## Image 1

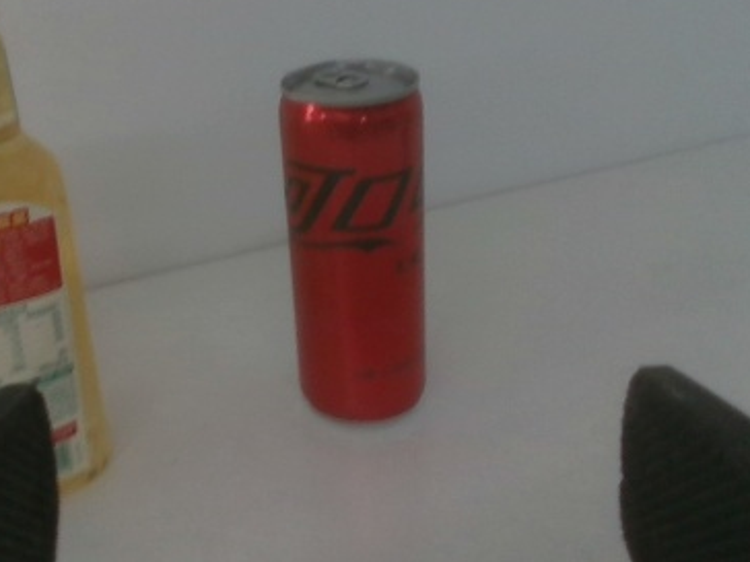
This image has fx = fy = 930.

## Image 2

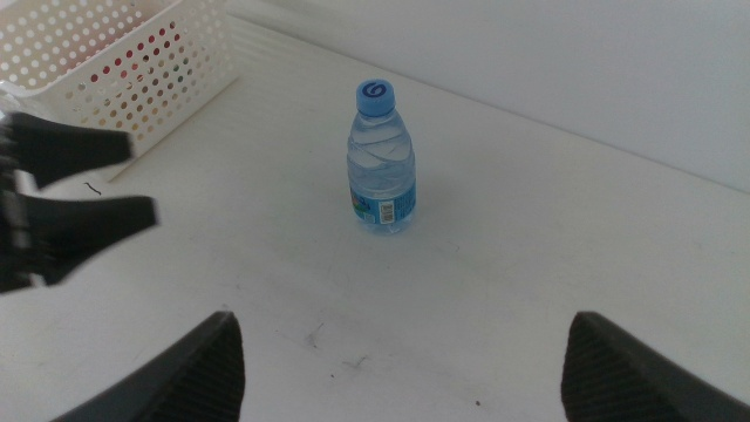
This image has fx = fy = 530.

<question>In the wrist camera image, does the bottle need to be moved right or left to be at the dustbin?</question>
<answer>Left.</answer>
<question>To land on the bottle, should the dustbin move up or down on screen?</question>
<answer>Down.</answer>
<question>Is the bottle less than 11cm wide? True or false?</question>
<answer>True.</answer>
